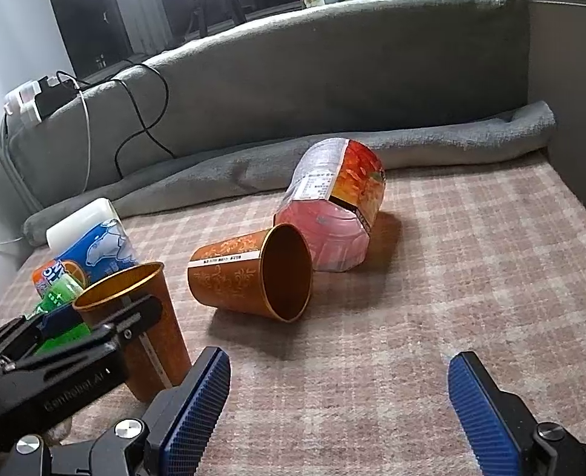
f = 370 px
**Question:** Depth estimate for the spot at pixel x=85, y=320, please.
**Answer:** 21.3 cm, roughly.

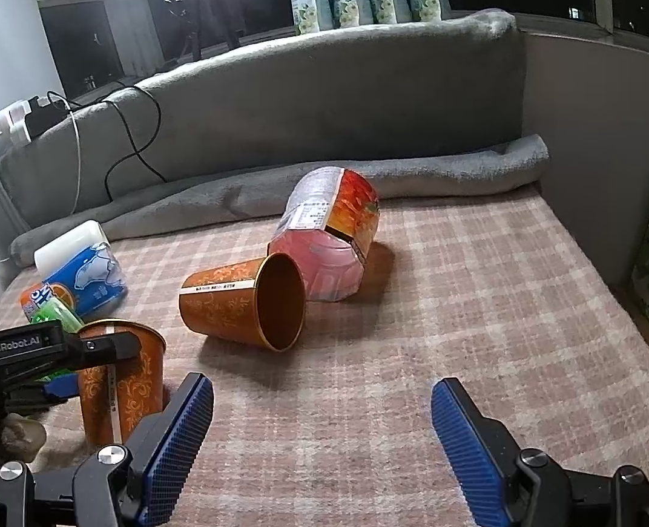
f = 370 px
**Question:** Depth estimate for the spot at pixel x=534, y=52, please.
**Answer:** 34.5 cm, roughly.

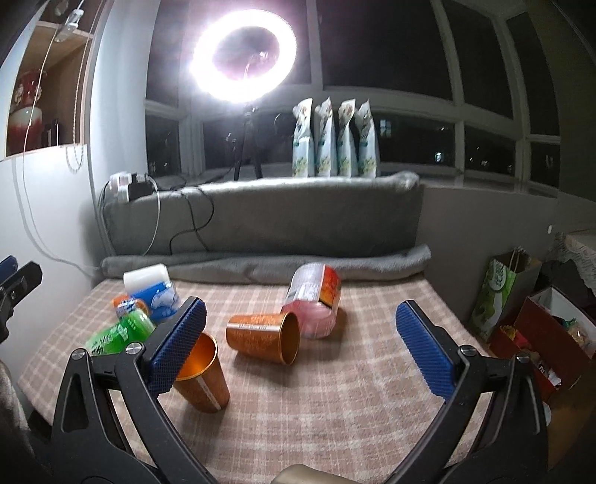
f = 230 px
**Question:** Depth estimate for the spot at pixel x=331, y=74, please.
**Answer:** 101.5 cm, roughly.

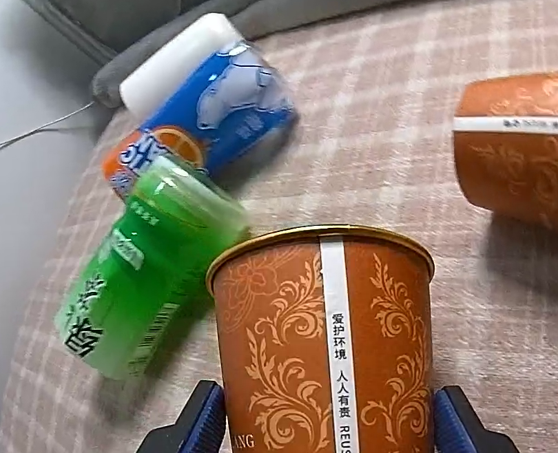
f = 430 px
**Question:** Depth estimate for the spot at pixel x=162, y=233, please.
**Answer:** 20.5 cm, roughly.

